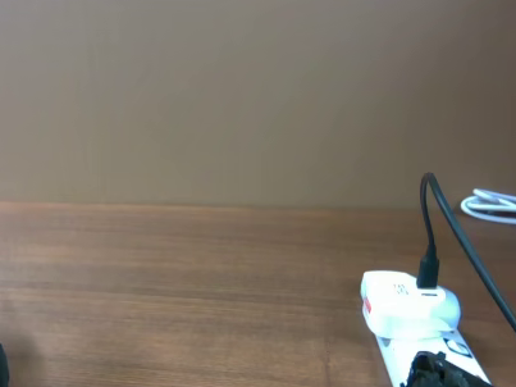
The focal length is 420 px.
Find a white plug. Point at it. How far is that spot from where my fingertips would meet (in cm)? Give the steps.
Where the fingertips would meet: at (207, 370), depth ≈ 9.5 cm
White plug: at (405, 300), depth ≈ 33.4 cm
Forward = object depth − fingertip depth = 33.4 − 9.5 = 23.9 cm
Right of the fingertips ≈ 15.9 cm
Down from the fingertips ≈ 3.2 cm
Straight-line distance = √(forward² + right² + down²) = √(23.9² + 15.9² + 3.2²) = 28.9 cm
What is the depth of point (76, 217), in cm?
61.7
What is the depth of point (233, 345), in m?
0.368
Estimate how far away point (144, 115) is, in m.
0.601
